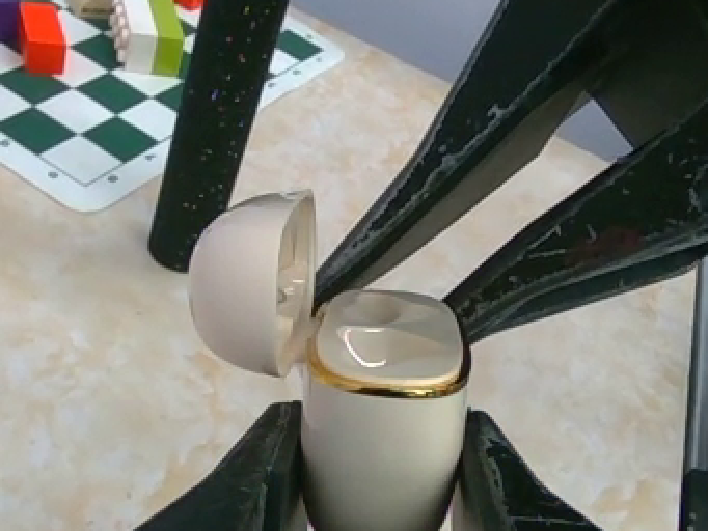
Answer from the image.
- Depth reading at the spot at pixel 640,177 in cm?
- 13.8 cm
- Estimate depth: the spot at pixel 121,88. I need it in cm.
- 63.9 cm
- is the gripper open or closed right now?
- the lower gripper jaws are closed around the white object.
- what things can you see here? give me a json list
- ["white case with a gold rim and open lid", "green and white checkered board", "colorful toy bricks", "black gripper fingers", "black speckled rod"]
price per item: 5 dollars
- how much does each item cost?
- 5 dollars
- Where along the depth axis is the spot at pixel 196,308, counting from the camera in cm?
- 11.6 cm
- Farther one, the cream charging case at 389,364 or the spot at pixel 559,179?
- the spot at pixel 559,179
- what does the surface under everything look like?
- it's a beige, mottled surface that looks a bit like stone.
